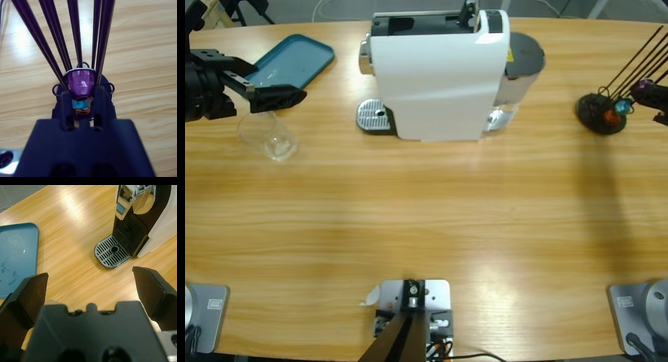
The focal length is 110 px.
Report the depth value at the surface at (x=167, y=72). A rough figure will do. Don't use digits.
Answer: Twenty-five centimetres
depth from camera for the purple capsule at pixel (x=79, y=83)
A rough figure will do. Don't use digits.
Answer: Eleven centimetres
Of the surface at (x=3, y=118) and the surface at (x=159, y=38), which one is farther from the camera?
Answer: The surface at (x=159, y=38)
In this picture, how far from the camera is the surface at (x=161, y=75)? A rough figure will do. Don't use digits.
Answer: Twenty-four centimetres
Distance from the purple capsule at pixel (x=79, y=83) to the surface at (x=139, y=119)? A rough figure will do. Don't use digits.
Answer: Sixteen centimetres
how far is the surface at (x=167, y=72) from the surface at (x=160, y=33) in real life
A rough figure will do. Don't use digits.
Answer: Eleven centimetres
depth of the surface at (x=160, y=33)
A rough figure will do. Don't use digits.
Answer: Twenty-eight centimetres
